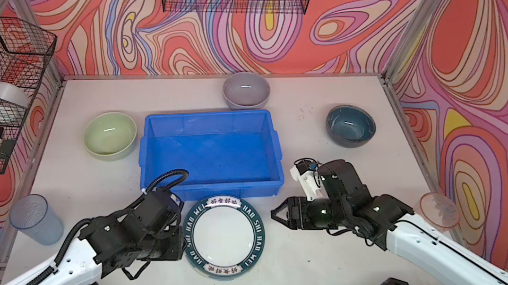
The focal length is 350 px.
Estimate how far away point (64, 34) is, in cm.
114.0
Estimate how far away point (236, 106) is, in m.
1.082
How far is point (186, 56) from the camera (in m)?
1.225
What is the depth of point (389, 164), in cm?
101.9
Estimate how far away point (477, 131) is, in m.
0.856
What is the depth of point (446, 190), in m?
0.990
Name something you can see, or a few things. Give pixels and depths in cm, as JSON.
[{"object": "green bowl", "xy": [107, 136], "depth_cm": 105.3}, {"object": "dark blue bowl", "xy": [349, 126], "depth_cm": 109.0}, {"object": "clear blue plastic cup", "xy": [45, 224], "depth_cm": 75.6}, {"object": "grey purple bowl", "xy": [246, 89], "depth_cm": 115.7}]
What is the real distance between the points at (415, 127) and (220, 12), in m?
0.744
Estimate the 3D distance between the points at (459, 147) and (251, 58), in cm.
66.9
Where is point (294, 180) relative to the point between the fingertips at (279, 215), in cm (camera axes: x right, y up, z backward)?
2.7, 9.0, 3.2
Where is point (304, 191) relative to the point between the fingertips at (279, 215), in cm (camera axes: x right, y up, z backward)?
3.8, 7.3, 7.0
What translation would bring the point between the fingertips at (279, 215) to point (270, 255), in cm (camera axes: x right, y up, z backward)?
-1.4, -10.8, -3.9
